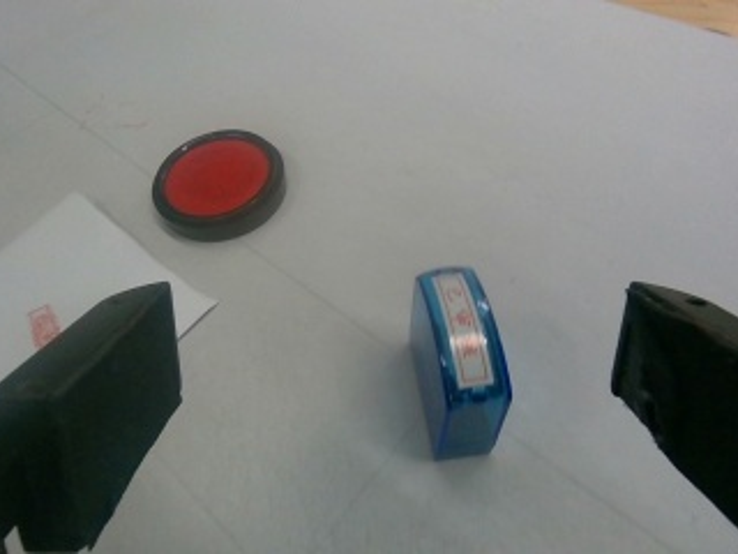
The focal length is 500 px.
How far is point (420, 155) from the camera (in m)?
0.273
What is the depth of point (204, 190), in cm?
25.4
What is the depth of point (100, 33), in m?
0.375
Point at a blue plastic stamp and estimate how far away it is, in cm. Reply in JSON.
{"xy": [457, 349], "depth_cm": 14.5}
